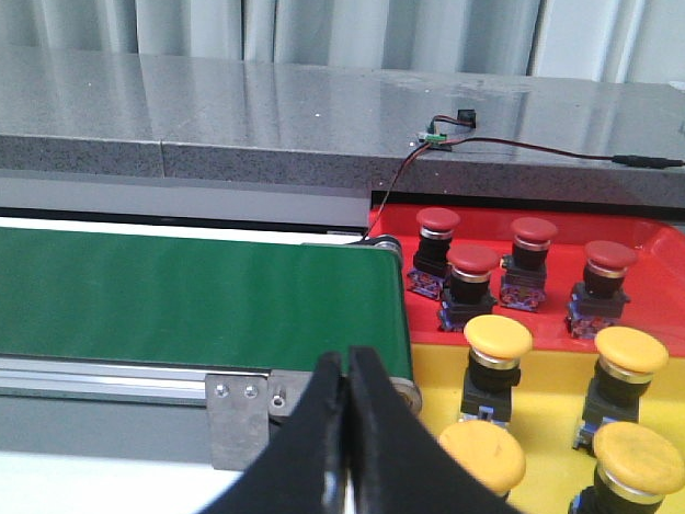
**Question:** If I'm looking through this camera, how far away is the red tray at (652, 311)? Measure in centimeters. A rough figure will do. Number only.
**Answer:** 48

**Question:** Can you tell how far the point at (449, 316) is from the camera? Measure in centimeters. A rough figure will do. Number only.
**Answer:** 41

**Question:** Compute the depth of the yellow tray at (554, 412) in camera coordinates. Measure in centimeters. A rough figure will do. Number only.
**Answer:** 37

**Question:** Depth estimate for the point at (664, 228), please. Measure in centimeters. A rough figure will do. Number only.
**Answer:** 58

